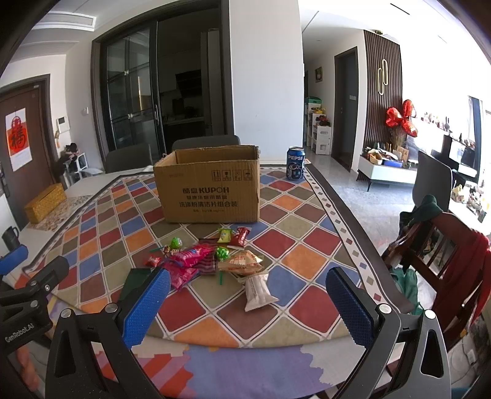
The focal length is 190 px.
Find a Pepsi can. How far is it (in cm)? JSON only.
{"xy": [295, 154], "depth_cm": 59.8}
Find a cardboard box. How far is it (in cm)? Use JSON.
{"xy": [202, 184], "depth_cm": 38.6}
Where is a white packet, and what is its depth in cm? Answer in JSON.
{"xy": [258, 294], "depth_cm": 25.4}
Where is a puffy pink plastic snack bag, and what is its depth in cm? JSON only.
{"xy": [186, 258], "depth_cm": 30.6}
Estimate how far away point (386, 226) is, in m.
1.532
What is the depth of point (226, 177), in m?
0.376
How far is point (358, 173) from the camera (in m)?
2.388
